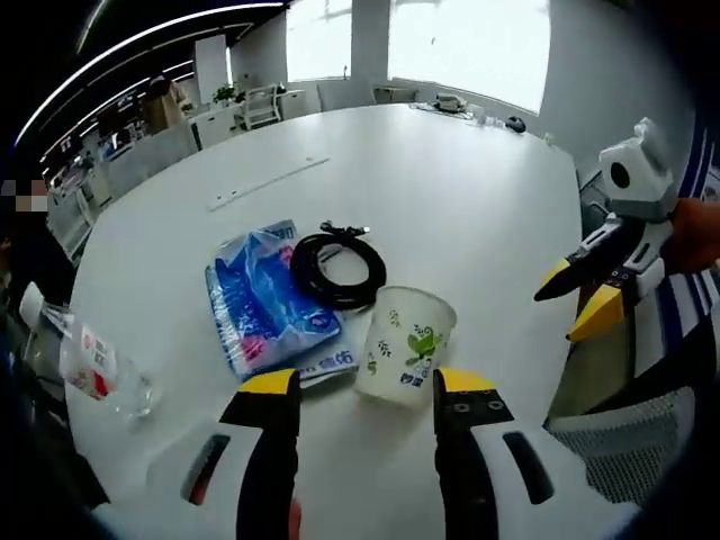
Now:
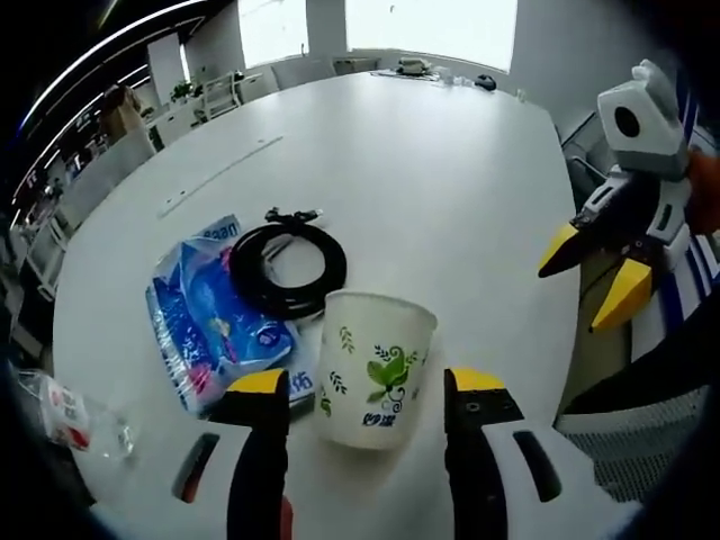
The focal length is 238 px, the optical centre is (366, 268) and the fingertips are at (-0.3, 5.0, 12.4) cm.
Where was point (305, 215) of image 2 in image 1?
[355, 230]
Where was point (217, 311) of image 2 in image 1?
[276, 294]
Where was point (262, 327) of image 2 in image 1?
[314, 313]
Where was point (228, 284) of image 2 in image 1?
[287, 275]
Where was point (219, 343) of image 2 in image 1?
[280, 318]
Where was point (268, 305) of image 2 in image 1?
[321, 296]
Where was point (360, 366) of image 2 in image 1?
[403, 337]
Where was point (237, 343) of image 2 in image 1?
[293, 322]
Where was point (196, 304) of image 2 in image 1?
[259, 285]
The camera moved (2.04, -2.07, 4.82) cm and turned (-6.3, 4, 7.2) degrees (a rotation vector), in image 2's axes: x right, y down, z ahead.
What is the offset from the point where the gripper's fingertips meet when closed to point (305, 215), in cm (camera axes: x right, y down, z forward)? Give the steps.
Match in image 1: (355, 230)
Lens distortion: too large to triangulate
Depth by eye ≈ 23.0 cm
Right of the camera ≈ -6.2 cm
Down from the camera ≈ -5.3 cm
Offset = (right, down, depth) - fingertips = (-6.2, -5.3, 23.0) - (-0.3, 5.0, 12.4) = (-5.9, -10.3, 10.6) cm
Between the fingers? no
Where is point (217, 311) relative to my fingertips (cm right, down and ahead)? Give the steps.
Match in image 1: (276, 294)
Lens distortion: too large to triangulate
Depth by eye ≈ 15.8 cm
Right of the camera ≈ -11.7 cm
Down from the camera ≈ 3.3 cm
Offset = (right, down, depth) - fingertips = (-11.7, 3.3, 15.8) - (-0.3, 5.0, 12.4) = (-11.4, -1.7, 3.4) cm
Between the fingers? no
